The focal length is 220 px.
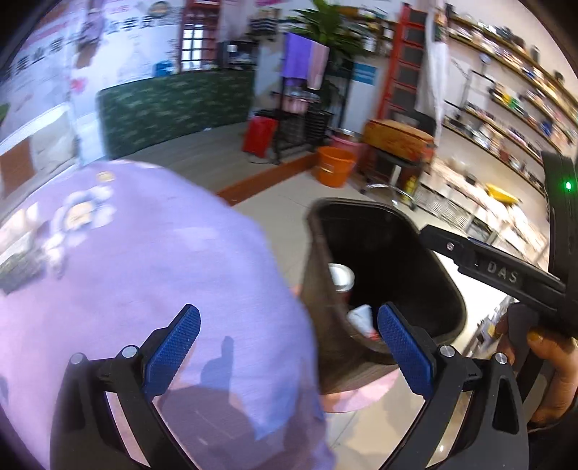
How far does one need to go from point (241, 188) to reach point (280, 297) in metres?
1.278

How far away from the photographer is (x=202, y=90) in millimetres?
1889

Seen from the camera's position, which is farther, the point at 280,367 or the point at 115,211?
the point at 115,211

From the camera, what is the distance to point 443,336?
200mm

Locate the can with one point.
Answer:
(341, 276)

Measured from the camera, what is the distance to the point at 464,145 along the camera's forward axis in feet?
4.454

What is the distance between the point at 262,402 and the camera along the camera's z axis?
0.391ft

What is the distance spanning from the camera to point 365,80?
1.672m

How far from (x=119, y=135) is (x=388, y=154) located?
237.1 cm

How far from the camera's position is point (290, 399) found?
0.131 m

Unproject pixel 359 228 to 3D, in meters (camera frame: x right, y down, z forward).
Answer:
(0.139, -0.029, 0.430)

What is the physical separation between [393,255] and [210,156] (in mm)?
1650

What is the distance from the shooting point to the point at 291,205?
1.454 metres

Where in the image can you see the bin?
(317, 289)

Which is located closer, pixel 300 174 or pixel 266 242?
pixel 266 242

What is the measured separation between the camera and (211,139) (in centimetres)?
194.7

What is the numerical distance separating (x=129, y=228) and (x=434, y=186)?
194.2 centimetres

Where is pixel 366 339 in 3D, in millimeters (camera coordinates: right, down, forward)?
(74, 94, 193)

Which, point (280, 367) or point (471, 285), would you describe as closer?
point (280, 367)
